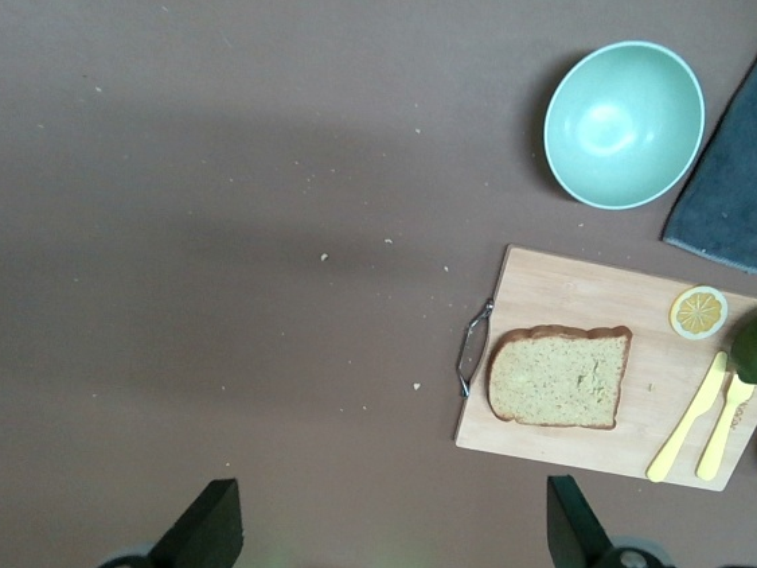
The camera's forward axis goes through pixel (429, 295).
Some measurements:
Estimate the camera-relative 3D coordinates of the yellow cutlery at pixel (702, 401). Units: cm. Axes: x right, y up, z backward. [29.7, -11.6, -56.2]
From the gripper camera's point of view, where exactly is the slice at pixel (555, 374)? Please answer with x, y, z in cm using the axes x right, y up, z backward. [12.9, -8.1, -53.1]
